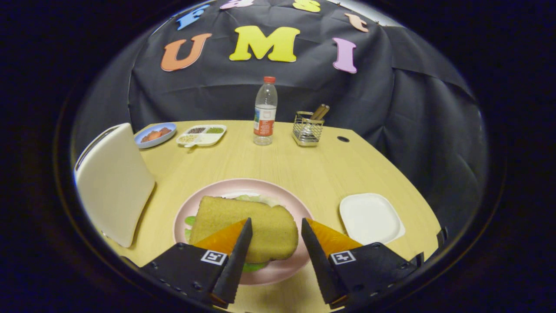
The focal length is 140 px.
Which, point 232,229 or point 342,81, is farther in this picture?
point 342,81

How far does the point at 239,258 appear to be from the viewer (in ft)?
0.238

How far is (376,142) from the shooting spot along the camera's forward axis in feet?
2.829

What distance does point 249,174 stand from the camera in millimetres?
303

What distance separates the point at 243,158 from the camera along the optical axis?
1.173ft

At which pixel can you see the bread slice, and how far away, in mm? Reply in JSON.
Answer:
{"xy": [266, 230], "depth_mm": 136}

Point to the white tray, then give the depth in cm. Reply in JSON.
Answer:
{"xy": [369, 217], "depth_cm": 20.6}

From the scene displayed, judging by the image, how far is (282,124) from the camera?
2.228ft

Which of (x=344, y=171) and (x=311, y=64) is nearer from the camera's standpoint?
(x=344, y=171)

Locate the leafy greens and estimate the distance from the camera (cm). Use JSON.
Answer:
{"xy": [254, 198], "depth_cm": 22.2}

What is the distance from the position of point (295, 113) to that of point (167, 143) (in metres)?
0.667

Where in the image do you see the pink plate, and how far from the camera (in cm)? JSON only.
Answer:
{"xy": [299, 208], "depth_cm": 20.5}

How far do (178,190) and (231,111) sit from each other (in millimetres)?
595

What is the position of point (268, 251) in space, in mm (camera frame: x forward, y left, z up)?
(115, 14, -109)

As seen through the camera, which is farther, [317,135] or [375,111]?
[375,111]

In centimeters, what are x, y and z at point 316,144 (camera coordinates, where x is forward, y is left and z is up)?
(46.9, -11.9, 5.7)

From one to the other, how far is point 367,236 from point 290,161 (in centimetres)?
27.7

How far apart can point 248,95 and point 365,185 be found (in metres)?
0.697

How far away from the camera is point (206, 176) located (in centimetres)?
27.2

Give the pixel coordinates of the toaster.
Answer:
(113, 182)

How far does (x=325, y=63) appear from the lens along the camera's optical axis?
58.2cm

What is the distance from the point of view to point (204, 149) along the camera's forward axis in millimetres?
370
